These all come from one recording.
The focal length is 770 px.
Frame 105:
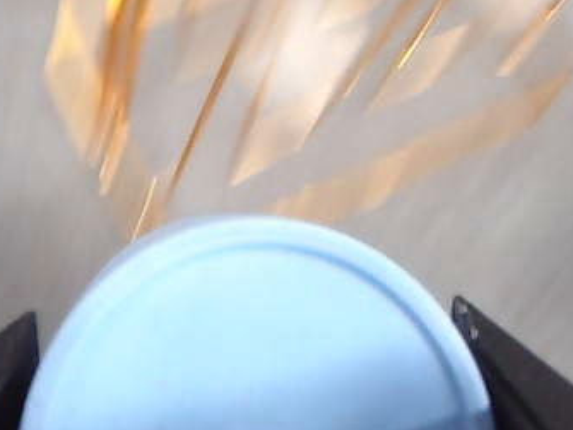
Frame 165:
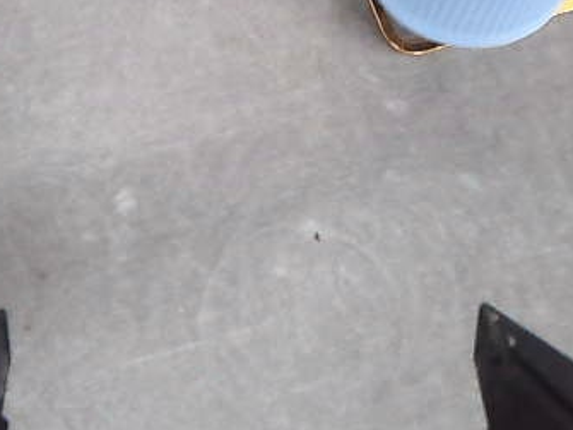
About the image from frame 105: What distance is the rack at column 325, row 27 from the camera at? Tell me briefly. 41.4 centimeters, roughly.
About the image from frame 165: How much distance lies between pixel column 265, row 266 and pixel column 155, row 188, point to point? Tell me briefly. That's roughly 5.6 centimeters.
